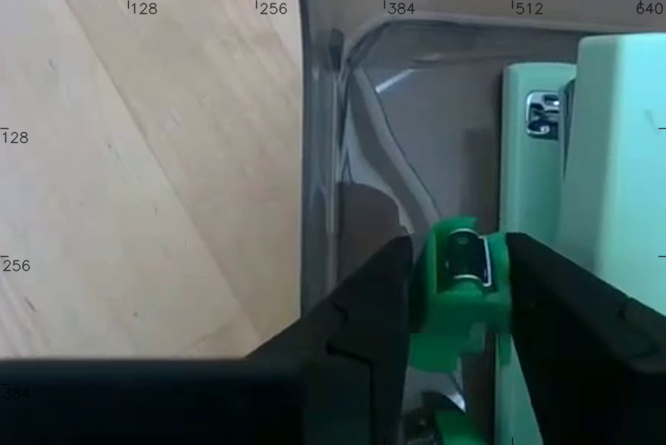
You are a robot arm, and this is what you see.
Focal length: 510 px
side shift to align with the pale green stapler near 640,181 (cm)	3 to the right
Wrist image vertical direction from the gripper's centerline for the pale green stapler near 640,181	up
